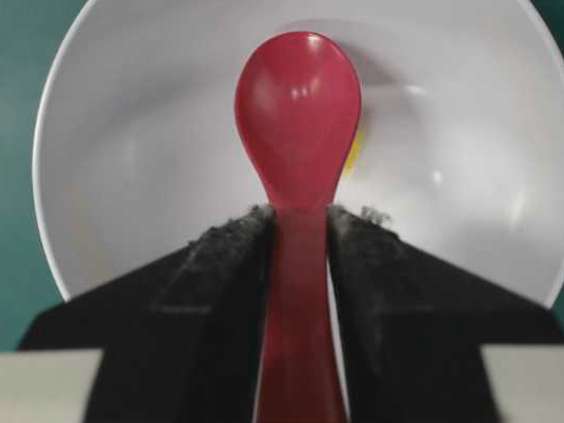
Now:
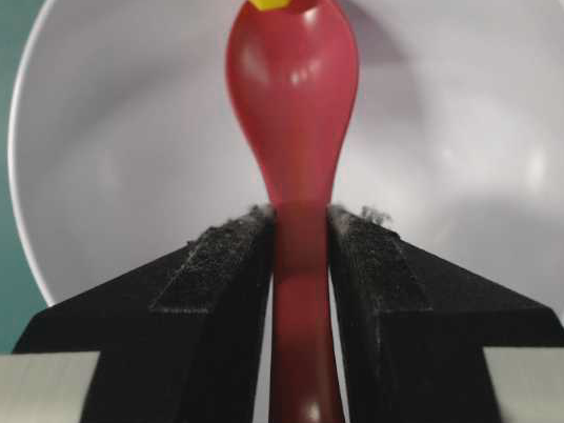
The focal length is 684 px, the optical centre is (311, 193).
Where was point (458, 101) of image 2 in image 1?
[453, 129]
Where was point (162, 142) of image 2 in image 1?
[175, 149]
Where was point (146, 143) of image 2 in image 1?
[161, 149]
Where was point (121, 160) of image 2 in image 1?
[137, 163]
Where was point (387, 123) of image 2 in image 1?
[386, 146]
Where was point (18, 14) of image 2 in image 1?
[45, 23]
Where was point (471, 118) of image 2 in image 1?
[465, 145]
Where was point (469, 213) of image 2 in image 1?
[458, 233]
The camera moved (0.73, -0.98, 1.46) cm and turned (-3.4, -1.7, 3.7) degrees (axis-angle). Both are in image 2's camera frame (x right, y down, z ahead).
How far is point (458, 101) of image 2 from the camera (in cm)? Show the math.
In image 1: (453, 129)
Lens distortion: small
With the camera's turn undone = (453, 129) rotated by (3.4, 1.7, -3.7) degrees = (470, 77)
Disparity in y = 77 - 101 = -24 px
Pixels from centre = 77 - 193 = -116 px
Depth = (focal length * move down - pixels from centre * move ahead) / disparity = (684 * (-0.98) - (-116) * 1.46) / (-24) = (-670.32 - (-169.36)) / (-24) = -500.96 / (-24) = 20.9 cm
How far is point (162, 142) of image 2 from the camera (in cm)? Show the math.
In image 1: (175, 149)
Lens distortion: small
With the camera's turn undone = (175, 149) rotated by (3.4, 1.7, -3.7) degrees = (191, 117)
Disparity in x = 191 - 162 = 29 px
Pixels from centre = 191 - 311 = -120 px
Depth = (focal length * move right - pixels from centre * move ahead) / disparity = (684 * 0.73 - (-120) * 1.46) / 29 = (499.32 - (-175.2)) / 29 = 674.52 / 29 = 23.3 cm
